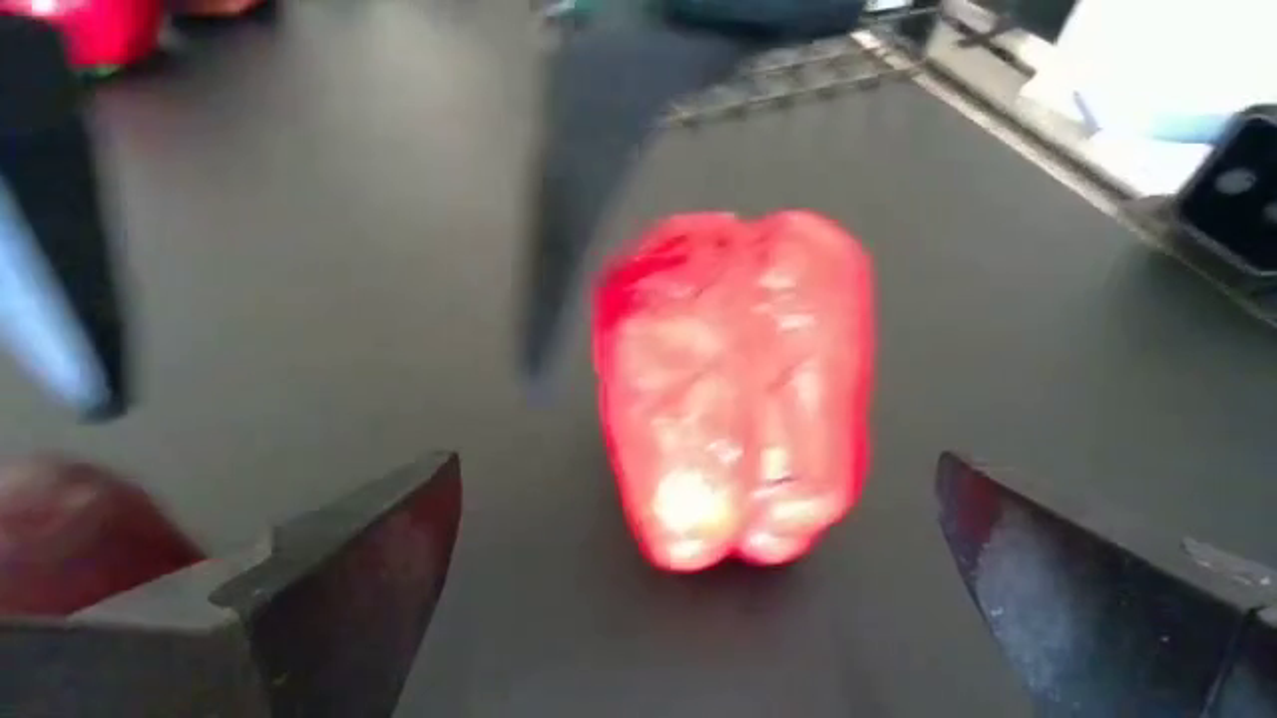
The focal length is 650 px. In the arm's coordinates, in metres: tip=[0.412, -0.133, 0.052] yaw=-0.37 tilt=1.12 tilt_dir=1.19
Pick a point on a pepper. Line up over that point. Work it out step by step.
Pepper: pixel (739, 389)
Spot straight below the gripper: (696, 531)
Error right in the picture ≈ 0.008 m
Error up in the picture ≈ 0.020 m
Picture right, in the arm's axes = (cos(yaw), sin(yaw)) = (cos(-0.37), sin(-0.37)) = (0.932, -0.362)
Picture up, in the arm's axes = (-sin(yaw), cos(yaw)) = (0.362, 0.932)
Move = error right * picture right + error up * picture up = 0.008 * (0.932, -0.362) + 0.020 * (0.362, 0.932) = (0.015, 0.016) m
New position = tip + move = (0.412, -0.133) + (0.015, 0.016) = (0.427, -0.117) m
Length of the move = sqrt(0.015^2 + 0.016^2) = 0.022 m
Lined up before moving (within 0.02 m)? 0.022 >= 0.02, so no
